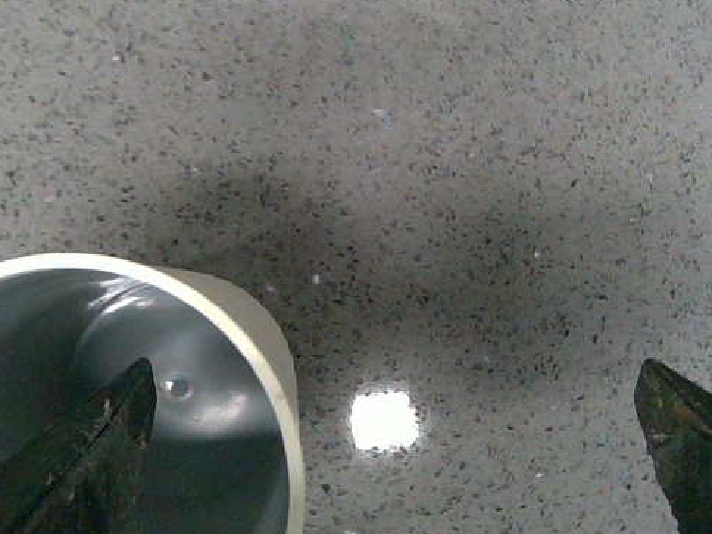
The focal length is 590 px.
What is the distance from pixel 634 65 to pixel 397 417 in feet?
0.488

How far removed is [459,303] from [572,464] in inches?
2.63

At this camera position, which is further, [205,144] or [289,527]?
[205,144]

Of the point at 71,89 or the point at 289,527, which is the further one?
the point at 71,89

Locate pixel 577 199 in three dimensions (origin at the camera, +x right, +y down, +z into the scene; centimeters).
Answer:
(7.7, -2.4, 20.4)

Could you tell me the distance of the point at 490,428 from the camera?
20.0 centimetres

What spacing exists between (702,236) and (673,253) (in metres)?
0.013

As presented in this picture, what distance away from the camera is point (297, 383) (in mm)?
194

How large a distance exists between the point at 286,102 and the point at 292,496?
13.4 centimetres

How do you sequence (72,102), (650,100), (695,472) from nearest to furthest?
(695,472), (72,102), (650,100)

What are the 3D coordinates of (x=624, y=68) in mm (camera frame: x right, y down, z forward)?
(95, -70, 207)

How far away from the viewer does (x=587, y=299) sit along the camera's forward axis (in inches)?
8.04

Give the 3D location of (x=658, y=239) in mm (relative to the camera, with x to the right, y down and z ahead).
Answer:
(106, -10, 207)

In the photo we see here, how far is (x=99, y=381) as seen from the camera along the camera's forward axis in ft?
0.607

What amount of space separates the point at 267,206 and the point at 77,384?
82 millimetres

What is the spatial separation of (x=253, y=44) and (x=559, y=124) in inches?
4.28

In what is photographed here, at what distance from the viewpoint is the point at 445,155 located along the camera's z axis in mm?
200

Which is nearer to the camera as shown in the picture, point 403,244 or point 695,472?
point 695,472

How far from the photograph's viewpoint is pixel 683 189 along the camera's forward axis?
208 millimetres

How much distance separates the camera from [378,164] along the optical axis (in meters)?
0.197

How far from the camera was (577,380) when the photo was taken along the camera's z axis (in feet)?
0.667

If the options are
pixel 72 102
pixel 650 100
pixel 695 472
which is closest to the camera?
pixel 695 472

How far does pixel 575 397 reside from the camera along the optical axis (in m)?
0.203
